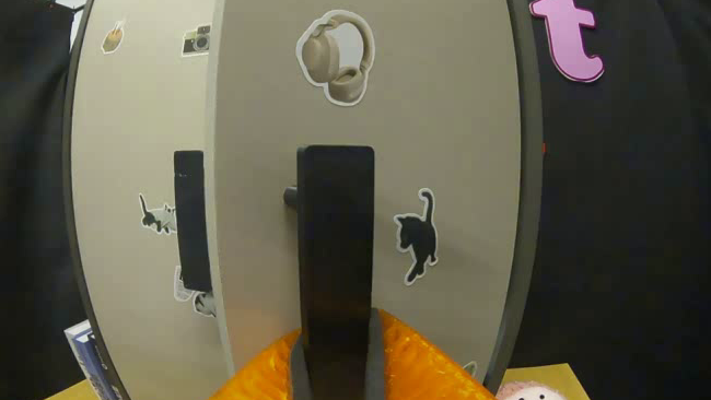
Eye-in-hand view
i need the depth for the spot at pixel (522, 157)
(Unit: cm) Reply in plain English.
The camera is separated from the spot at pixel (522, 157) by 14.1 cm.
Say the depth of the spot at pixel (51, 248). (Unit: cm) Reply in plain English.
Seen from the camera, the spot at pixel (51, 248) lies at a depth of 28.6 cm.
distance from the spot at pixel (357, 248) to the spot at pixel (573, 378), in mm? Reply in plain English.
The vector from the spot at pixel (357, 248) to the spot at pixel (573, 378) has a length of 287 mm.
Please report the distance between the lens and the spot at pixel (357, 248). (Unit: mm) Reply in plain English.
The spot at pixel (357, 248) is at a depth of 102 mm.
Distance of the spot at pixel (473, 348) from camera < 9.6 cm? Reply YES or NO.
NO.
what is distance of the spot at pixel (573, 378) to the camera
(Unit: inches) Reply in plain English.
Measured from the camera, the spot at pixel (573, 378) is 9.0 in away.
